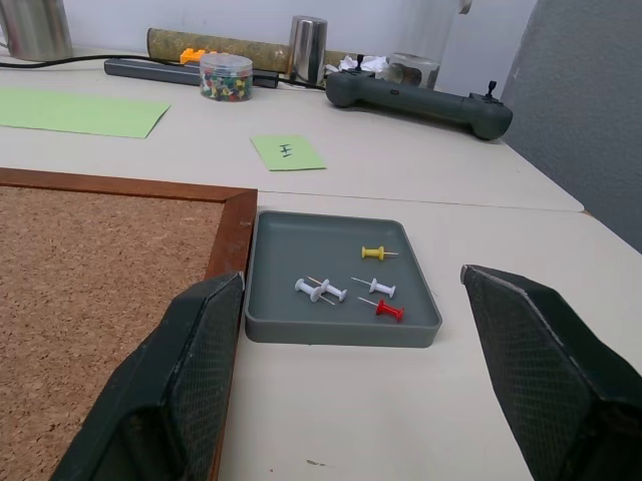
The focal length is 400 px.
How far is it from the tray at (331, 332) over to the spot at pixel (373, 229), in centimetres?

10.8 centimetres

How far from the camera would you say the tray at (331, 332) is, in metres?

0.190 metres

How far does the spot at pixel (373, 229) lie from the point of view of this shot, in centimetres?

27.9 centimetres

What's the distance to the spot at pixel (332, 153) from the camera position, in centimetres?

39.2 centimetres

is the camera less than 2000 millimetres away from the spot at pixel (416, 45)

yes

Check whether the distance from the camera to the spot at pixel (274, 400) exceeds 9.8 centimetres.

yes

